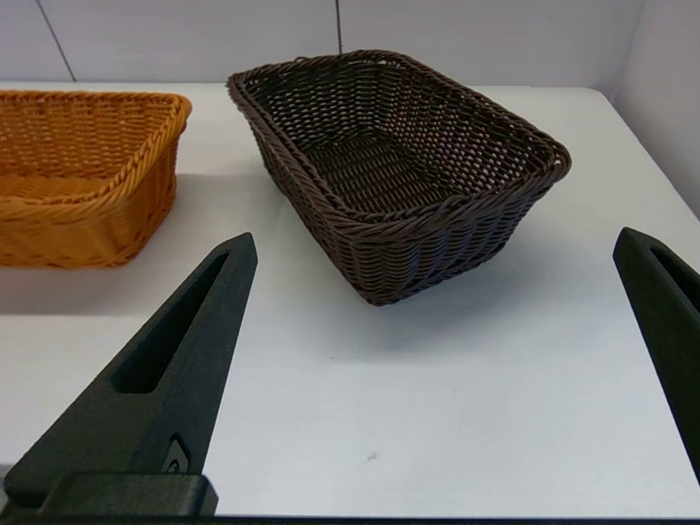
Operator: How long would a straight line from the spot at x=314, y=504 to the spot at x=164, y=178 be? In cm, please. A rough figure will do. Number only.
Robot: 32
Operator: The spot at x=314, y=504 vs the spot at x=32, y=71, which is nearer the lens?
Robot: spot at x=314, y=504
Operator: Distance from the spot at x=32, y=71 to the spot at x=146, y=177? In cm, please. A rough figure will do. Number only.
Robot: 52
Operator: Depth of the spot at x=350, y=260 from the viewer? In cm, please. A rough figure will do. Number only.
Robot: 34
Operator: How far does the spot at x=620, y=39 lie from the point of view of this shot? In cm, please. A rough figure will do. Number only.
Robot: 62
Operator: What's the depth of the spot at x=74, y=313 in this frame? In cm, please. A rough figure will do. Number only.
Robot: 38
